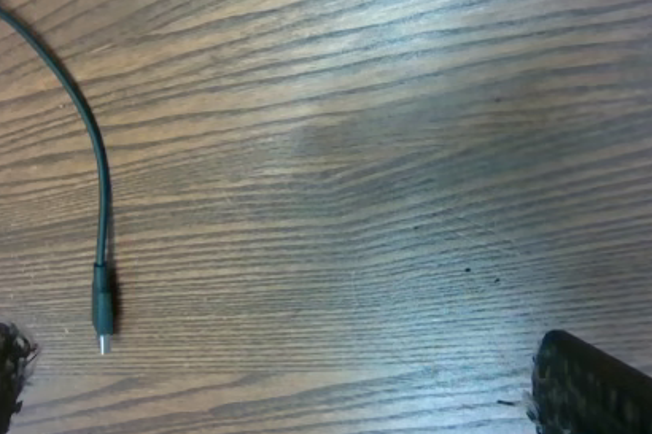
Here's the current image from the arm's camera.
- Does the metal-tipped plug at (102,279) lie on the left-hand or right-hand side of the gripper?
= left
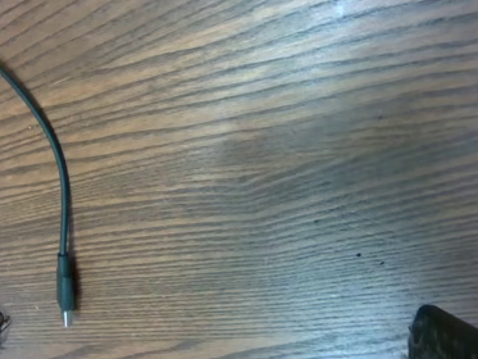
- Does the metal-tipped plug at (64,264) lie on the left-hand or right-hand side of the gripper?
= left
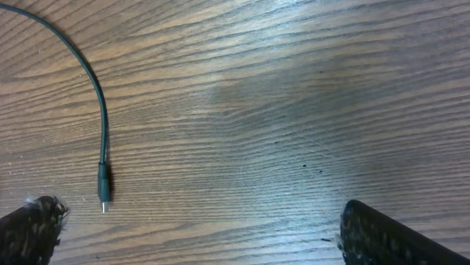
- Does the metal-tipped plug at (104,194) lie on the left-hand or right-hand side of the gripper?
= left
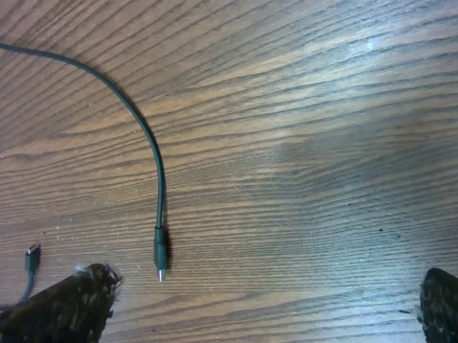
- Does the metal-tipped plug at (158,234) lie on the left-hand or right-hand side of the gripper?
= left
